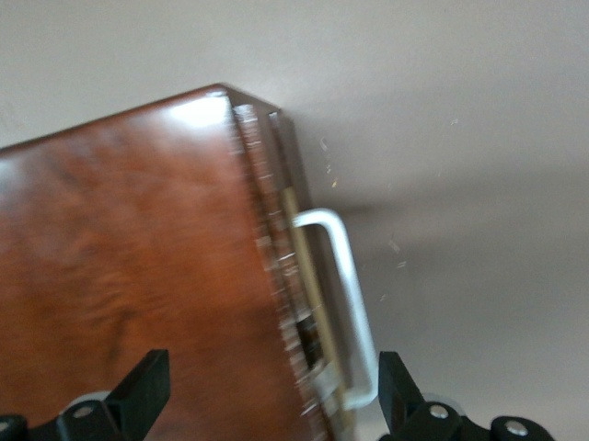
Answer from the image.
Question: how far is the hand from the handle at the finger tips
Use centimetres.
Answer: It measures 16.2 cm.

